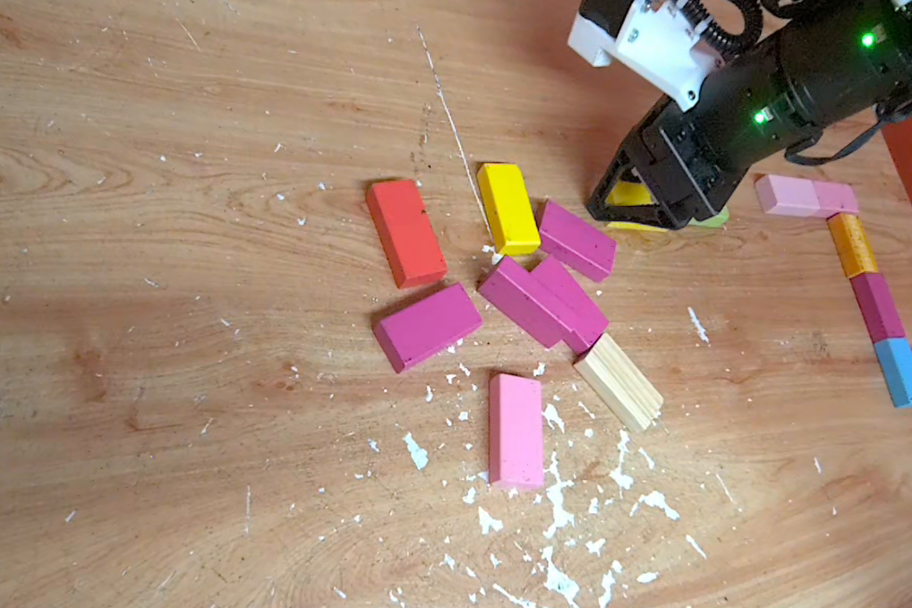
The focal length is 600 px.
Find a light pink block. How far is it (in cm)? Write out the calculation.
Position in the image: (516, 396)
Edge pixels: (516, 376), (516, 487)
Span in the image = 487 − 376 = 111 px
Physical span ≈ 6.1 cm
Depth = focal length × physical span / span in the image = 600 × 6.1 / 111 = 33.0 cm
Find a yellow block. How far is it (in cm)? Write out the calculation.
Position in the image: (516, 235)
Edge pixels: (495, 164), (521, 254)
Span in the image = √((521 − 495)² + (254 − 164)²) = 94 px
Physical span ≈ 6.0 cm
Depth = focal length × physical span / span in the image = 600 × 6.0 / 94 = 38.3 cm
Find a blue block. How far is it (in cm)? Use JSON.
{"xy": [898, 362], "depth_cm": 52.1}
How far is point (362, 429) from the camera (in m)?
0.32
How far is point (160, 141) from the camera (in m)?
0.33
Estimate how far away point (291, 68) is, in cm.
37.5
